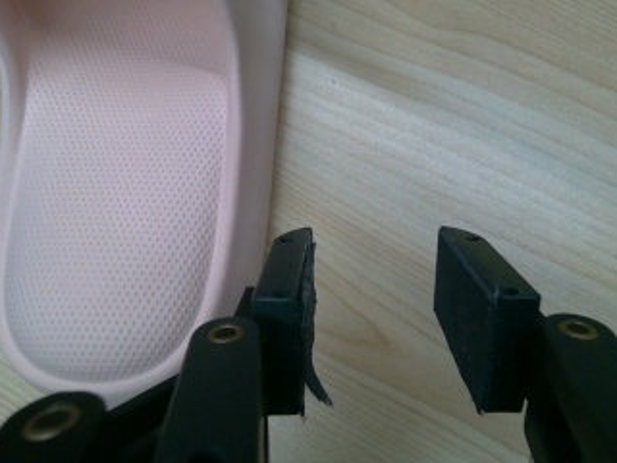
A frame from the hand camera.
Prompt: Depth to point (322, 411), please. Reply in plain English.
Response: 5.8 inches, roughly.

Prompt: the camera and point (481, 280) less than 5 inches apart?
Response: Yes

Prompt: How far from the camera would you say point (409, 149) is? Reply in plain English.
Response: 6.4 inches or so.

Prompt: Need to know how much deeper point (195, 149) is than point (604, 342). Reply in plain English.
Response: Looks like 3.0 inches.

Prompt: Point (592, 27) is how far from the camera? Reply in plain English.
Response: Roughly 6.4 inches.

Prompt: Measure how far point (519, 147) and point (409, 149) are from each other. Reply in plain English.
Response: 1.7 inches

Prompt: How far does point (604, 342) sit from point (322, 411)? Reply in plain English.
Response: About 4.1 inches apart.

